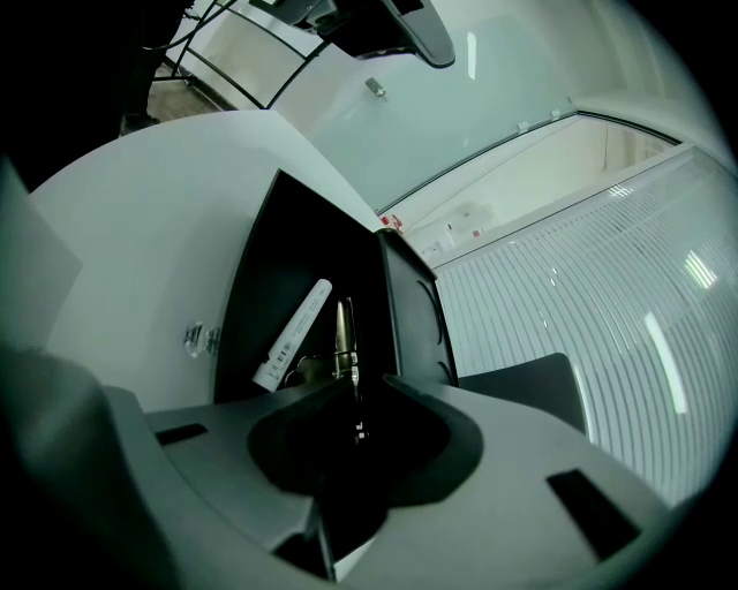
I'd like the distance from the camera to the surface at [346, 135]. Approx. 1026mm.
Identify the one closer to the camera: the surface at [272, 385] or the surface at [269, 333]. The surface at [272, 385].
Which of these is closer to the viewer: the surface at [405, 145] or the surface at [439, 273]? The surface at [439, 273].
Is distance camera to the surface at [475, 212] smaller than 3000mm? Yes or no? Yes.
